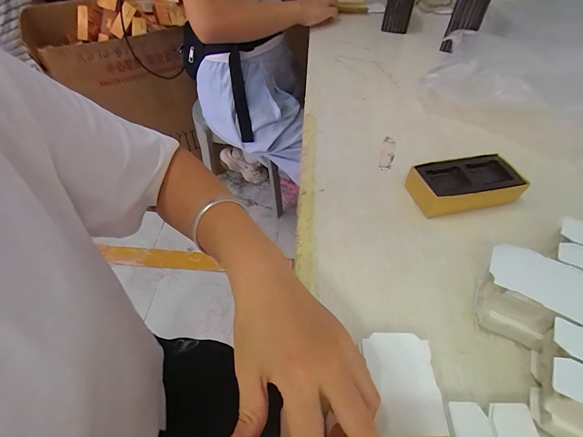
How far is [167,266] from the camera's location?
1.132 meters

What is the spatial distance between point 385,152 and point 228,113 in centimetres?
52.1

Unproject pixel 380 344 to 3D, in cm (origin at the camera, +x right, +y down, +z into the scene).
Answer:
(6.9, 9.8, 24.8)

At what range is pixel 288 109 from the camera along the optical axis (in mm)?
839

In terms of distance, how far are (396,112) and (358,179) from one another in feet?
0.538

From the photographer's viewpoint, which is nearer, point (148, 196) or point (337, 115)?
point (148, 196)

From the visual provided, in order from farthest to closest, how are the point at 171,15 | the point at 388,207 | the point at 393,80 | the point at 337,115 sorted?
the point at 171,15
the point at 393,80
the point at 337,115
the point at 388,207

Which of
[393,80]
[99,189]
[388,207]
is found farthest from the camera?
[393,80]

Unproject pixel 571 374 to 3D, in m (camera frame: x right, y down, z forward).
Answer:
(0.181, 0.101, 0.206)

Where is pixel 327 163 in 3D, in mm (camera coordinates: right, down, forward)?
(47, -72, 415)

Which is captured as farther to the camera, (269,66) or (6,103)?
(269,66)

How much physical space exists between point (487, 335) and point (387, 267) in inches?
3.87

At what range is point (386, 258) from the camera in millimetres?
322

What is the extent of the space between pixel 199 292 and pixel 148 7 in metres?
1.007

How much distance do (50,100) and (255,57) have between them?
655mm

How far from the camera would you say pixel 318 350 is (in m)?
0.189

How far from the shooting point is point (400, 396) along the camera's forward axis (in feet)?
0.752

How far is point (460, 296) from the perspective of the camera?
29.3 centimetres

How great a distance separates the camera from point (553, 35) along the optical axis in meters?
0.503

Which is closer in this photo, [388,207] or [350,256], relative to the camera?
[350,256]

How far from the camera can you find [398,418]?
0.727ft

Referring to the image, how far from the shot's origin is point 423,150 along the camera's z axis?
41.9 cm

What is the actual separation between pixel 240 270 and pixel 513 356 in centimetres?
23.0
